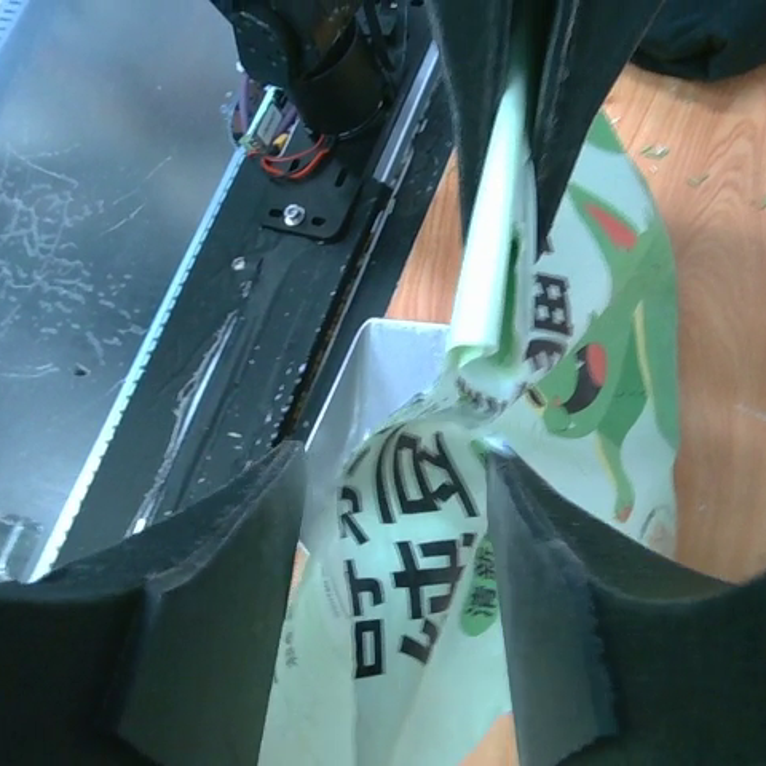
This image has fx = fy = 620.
The black cloth at (710,40) — how far ahead of the fingertips along the approach axis? Roughly is fine.
Answer:
Approx. 26 centimetres
Align with the black cloth at (710,40): left or right?
Answer:
Right
